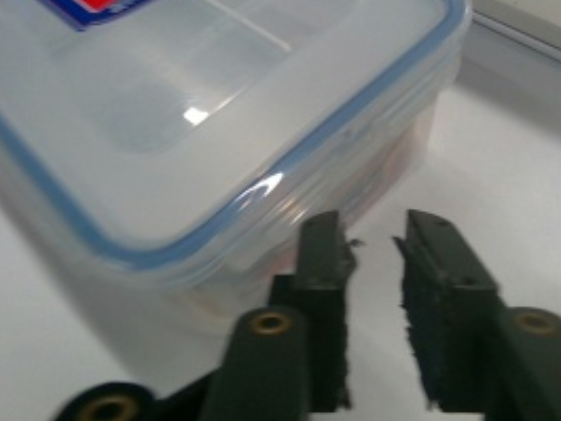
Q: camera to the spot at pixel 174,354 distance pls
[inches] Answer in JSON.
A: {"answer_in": 6.2}
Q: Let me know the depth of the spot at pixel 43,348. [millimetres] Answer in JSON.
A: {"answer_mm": 169}
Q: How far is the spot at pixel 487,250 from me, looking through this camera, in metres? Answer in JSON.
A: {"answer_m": 0.156}
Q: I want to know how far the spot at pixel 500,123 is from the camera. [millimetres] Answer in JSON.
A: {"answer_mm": 183}
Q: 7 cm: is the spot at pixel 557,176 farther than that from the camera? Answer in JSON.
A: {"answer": true}
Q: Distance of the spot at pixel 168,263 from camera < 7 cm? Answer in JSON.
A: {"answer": false}
